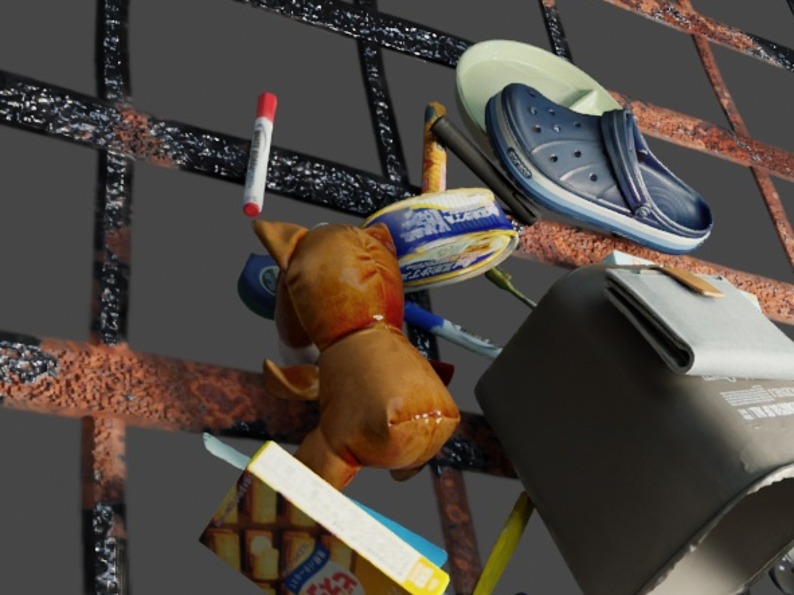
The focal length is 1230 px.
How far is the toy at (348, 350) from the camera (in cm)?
86.1
